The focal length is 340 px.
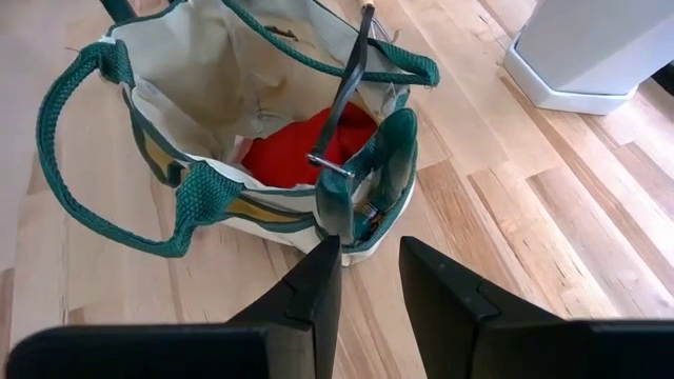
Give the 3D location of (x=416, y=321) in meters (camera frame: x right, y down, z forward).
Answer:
(0.019, 0.034, 0.089)

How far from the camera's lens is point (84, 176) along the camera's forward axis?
331 mm

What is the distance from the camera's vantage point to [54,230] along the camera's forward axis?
30.9 cm

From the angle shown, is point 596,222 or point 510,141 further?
point 510,141

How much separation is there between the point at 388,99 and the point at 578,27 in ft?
0.649

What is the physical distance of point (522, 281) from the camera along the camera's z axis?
26.5 centimetres

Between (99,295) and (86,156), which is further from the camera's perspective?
(86,156)

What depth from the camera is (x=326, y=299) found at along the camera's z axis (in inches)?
2.78

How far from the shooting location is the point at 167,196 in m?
0.317

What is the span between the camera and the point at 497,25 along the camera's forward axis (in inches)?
15.39

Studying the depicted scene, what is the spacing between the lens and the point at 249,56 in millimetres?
246

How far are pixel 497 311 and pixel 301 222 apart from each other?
116 millimetres

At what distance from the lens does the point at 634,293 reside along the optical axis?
0.843 ft

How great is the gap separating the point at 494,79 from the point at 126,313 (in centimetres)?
40.5

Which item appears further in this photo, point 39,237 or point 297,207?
point 39,237

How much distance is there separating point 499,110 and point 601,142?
96 millimetres

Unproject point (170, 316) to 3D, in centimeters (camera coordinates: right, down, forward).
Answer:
(-13.8, 10.0, 26.9)

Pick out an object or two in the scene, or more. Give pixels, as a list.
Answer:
- red glove (299,148)
- pruning shears (372,213)
